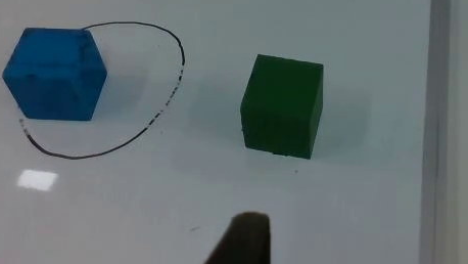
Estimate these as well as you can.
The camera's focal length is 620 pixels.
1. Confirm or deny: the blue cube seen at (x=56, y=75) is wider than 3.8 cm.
yes
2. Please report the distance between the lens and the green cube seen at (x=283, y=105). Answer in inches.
15.9 in.
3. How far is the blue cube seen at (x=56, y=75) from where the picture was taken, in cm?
Roughly 42.9 cm from the viewpoint.
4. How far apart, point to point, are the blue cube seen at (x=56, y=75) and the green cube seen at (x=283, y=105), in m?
Approximately 0.159 m.
